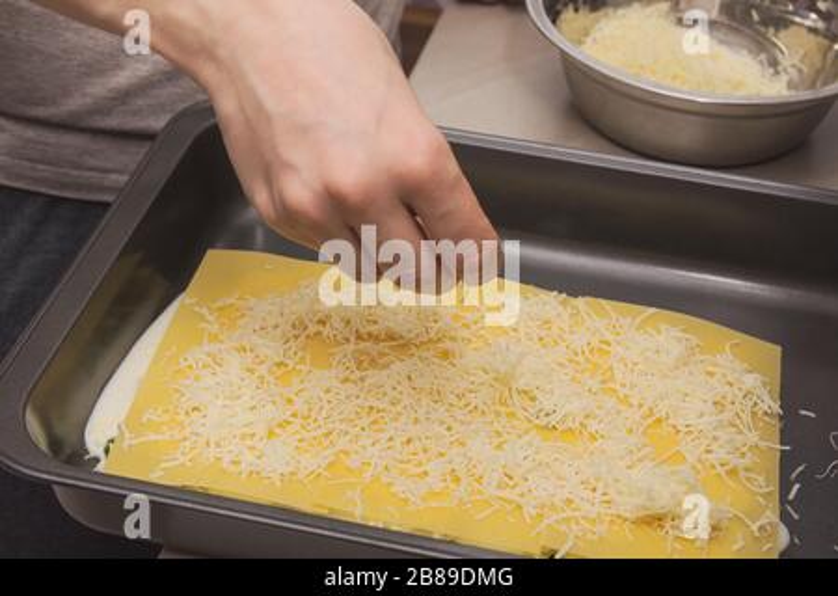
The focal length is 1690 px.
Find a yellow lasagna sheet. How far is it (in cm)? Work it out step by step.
Location: (388, 503)
Endpoints: (136, 397), (773, 503)
Span in pixels = sqrt((773 - 136)**2 + (503 - 397)**2) = 646 px
Actual span ~ 25.0 cm
Depth = focal length * actual span / span in pixels = 1690 * 25.0 / 646 = 65.4 cm
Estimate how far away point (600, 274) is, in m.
0.761
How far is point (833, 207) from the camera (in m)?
0.730
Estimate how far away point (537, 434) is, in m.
0.679
